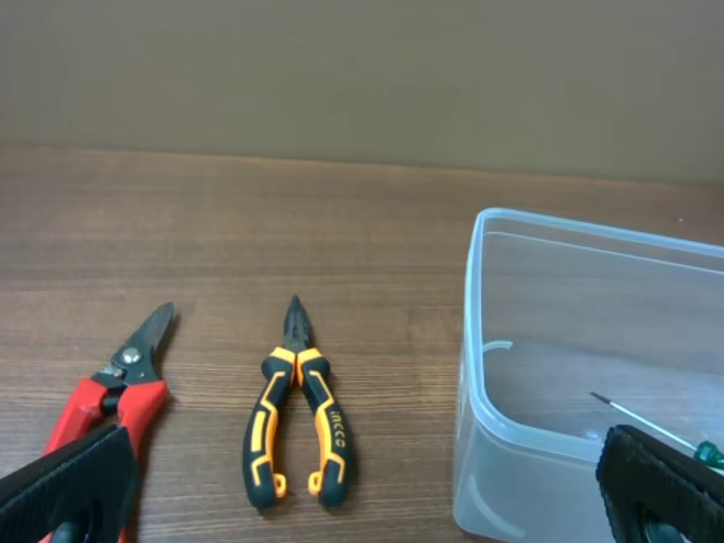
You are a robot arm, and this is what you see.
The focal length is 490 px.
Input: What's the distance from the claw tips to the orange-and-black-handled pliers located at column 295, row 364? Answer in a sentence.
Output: I estimate 8.8 in.
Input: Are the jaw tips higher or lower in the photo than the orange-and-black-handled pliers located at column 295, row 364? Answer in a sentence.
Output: In the photo, the jaw tips appear lower than the orange-and-black-handled pliers located at column 295, row 364.
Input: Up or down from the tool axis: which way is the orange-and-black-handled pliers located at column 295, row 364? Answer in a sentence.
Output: It's down in the gripper's frame.
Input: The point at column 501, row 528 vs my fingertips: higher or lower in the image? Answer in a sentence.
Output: In the image, the point at column 501, row 528 appears lower than the fingertips.
